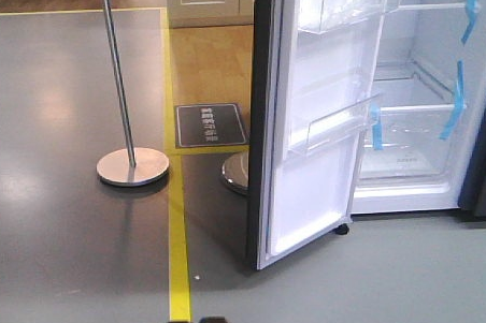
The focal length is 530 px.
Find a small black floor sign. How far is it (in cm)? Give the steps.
Pixel: (203, 126)
Edges: (177, 126), (242, 123)
Size in pixels = √((242 - 177)² + (126 - 123)²) = 65 px
Actual size ≈ 28.8 cm
Depth = focal length · actual size / size in pixels = 530 · 28.8 / 65 = 234.8 cm
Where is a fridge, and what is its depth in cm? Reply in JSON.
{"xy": [383, 84], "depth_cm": 180.5}
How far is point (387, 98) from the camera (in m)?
1.792
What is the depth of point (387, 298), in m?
1.388
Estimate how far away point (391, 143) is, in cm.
159.5
